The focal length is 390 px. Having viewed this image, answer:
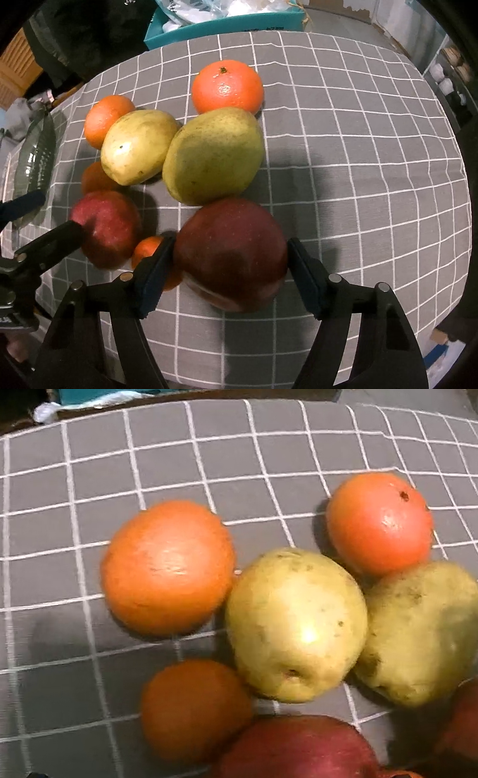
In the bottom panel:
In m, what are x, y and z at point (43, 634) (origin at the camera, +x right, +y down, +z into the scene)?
(-0.095, 0.022, 0.172)

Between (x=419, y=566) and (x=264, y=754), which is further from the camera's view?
(x=419, y=566)

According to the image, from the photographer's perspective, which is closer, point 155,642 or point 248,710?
point 248,710

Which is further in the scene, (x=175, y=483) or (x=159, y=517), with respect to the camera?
(x=175, y=483)

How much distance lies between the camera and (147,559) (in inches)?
5.84

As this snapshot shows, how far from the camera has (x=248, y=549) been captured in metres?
0.227

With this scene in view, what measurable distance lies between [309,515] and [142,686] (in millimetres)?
149

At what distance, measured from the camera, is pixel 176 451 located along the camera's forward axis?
9.46 inches

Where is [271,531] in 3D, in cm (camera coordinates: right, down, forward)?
(2.0, -3.2, 23.5)

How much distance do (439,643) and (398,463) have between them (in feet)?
0.587

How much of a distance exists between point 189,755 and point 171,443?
190 mm

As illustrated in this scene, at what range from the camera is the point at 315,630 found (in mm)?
142

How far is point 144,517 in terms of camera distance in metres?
0.160

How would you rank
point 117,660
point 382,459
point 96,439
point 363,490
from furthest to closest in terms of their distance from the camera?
point 382,459 > point 96,439 > point 363,490 > point 117,660

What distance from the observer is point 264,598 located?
14.8cm

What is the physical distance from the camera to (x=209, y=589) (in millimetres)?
156

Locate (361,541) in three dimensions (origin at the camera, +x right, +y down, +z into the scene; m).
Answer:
(0.066, -0.024, 0.203)

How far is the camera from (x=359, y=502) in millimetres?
202

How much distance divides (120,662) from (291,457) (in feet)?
0.577

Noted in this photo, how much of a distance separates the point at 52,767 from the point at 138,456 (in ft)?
0.611

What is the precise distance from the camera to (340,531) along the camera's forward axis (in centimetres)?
21.1

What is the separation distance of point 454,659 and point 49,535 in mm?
217

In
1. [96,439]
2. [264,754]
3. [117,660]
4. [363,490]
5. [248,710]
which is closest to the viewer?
[264,754]
